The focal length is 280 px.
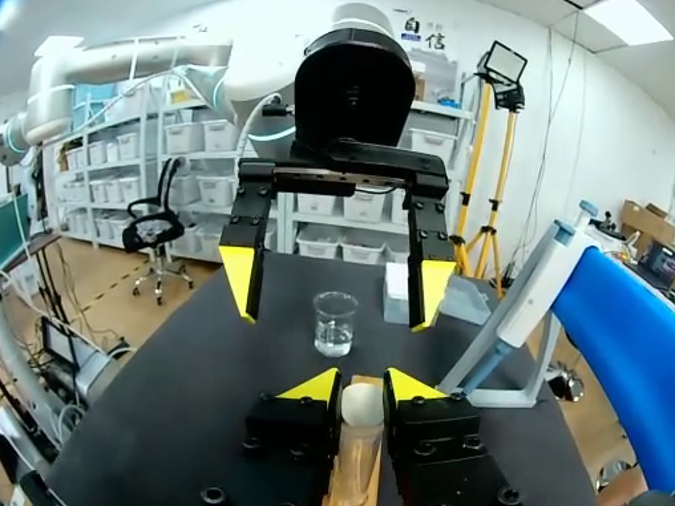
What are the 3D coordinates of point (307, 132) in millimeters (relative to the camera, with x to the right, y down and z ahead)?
(-20, -77, 167)

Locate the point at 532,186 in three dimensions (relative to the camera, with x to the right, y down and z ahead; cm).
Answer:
(168.6, -61.9, 198.6)

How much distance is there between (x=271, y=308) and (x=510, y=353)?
0.46m

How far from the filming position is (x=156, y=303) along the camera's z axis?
1.68 m

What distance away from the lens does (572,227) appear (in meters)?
0.17

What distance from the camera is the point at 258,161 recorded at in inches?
6.58

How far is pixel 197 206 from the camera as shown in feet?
6.61

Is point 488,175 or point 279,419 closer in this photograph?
point 279,419

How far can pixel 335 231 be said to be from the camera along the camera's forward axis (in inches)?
87.04

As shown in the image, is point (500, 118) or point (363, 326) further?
point (500, 118)

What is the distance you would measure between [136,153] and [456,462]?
9.244 ft

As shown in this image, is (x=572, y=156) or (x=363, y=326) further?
(x=572, y=156)

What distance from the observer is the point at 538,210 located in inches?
80.48

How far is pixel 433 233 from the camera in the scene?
0.15m

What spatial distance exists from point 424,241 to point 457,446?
0.354ft

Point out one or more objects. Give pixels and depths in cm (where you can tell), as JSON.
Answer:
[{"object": "pipette", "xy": [538, 280], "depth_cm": 18.7}, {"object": "blue stand", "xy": [638, 345]}]

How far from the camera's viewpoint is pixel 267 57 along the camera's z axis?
256mm

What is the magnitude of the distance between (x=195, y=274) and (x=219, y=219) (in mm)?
521
